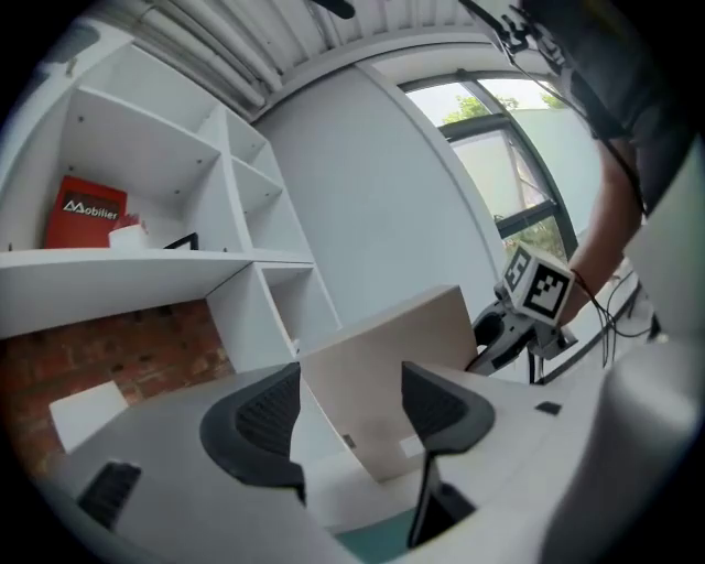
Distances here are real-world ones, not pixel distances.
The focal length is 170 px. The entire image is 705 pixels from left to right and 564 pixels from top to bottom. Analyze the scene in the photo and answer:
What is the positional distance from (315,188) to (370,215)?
38.0 cm

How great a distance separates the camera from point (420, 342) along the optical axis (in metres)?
0.194

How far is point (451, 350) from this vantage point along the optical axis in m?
0.197

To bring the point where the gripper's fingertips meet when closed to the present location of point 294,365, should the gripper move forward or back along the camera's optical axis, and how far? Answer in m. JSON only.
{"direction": "back", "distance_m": 0.024}

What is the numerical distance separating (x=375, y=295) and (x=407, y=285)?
0.175m

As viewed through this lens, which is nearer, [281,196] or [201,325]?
[201,325]

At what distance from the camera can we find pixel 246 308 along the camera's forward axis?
0.334m

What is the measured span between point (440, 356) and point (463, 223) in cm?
81.3

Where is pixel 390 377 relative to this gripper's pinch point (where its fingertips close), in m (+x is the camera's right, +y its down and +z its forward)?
(0.041, 0.067, 0.079)

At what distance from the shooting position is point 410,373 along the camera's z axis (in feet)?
0.264

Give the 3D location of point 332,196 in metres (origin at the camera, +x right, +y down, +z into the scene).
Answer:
(-0.109, -0.486, 0.891)

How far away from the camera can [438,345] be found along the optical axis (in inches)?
7.73

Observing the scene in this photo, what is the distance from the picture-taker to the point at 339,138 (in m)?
0.849

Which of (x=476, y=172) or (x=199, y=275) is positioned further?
(x=476, y=172)

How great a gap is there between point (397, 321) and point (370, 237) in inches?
28.51

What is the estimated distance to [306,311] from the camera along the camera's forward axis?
23.67 inches

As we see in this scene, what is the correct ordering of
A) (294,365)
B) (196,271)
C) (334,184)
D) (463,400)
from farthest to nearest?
(334,184) > (196,271) > (294,365) > (463,400)

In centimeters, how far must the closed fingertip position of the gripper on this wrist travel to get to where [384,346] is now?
9.0

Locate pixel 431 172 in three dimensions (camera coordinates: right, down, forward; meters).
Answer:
(0.430, -0.586, 0.751)

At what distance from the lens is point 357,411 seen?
19.0cm

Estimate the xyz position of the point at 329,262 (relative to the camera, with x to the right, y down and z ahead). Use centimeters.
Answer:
(-11.9, -10.4, 92.5)

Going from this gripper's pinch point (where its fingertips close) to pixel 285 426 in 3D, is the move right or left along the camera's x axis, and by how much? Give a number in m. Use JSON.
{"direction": "left", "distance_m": 0.042}

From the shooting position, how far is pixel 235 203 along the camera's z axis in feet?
1.029

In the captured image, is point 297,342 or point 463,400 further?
point 297,342

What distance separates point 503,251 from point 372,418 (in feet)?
3.177

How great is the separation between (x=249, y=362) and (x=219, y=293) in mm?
189

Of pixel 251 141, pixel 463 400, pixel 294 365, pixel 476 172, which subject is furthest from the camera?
pixel 476 172
